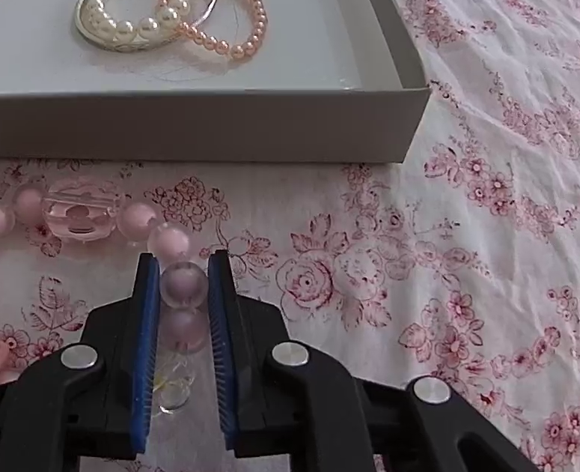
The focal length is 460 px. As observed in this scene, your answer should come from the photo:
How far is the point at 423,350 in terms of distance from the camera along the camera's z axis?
127 millimetres

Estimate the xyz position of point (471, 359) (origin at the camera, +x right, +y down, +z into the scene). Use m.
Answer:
(0.055, 0.038, 0.127)

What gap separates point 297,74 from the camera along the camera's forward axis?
175 millimetres

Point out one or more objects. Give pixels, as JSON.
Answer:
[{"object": "pink bead bracelet", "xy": [81, 219]}]

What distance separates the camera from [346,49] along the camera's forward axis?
0.609ft

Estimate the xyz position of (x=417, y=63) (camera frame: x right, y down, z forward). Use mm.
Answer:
(43, -53, 138)

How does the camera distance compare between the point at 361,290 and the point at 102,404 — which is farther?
the point at 361,290

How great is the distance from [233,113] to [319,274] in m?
0.053

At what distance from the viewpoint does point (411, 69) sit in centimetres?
14.2

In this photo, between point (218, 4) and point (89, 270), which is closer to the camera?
point (89, 270)

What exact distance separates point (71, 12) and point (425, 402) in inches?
8.52

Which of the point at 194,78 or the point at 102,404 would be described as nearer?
the point at 102,404

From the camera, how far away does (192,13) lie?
18.9cm

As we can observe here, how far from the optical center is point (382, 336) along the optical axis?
0.129 m

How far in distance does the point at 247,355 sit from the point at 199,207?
2.74 inches

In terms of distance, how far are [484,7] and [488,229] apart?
14.9 centimetres

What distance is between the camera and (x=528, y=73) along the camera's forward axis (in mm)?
197

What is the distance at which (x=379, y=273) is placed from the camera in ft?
0.454
